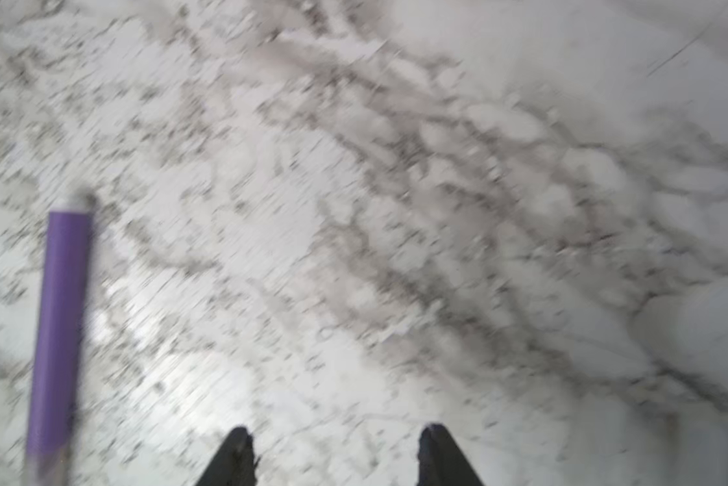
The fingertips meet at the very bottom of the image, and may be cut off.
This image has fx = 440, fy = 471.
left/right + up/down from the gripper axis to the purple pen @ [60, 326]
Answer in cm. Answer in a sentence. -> Aligning the claw with the purple pen @ [60, 326] in the tool frame takes 11.9 cm left and 3.5 cm down.
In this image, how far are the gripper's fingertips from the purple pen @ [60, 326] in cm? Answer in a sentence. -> From the fingertips, the distance to the purple pen @ [60, 326] comes to 14.7 cm.
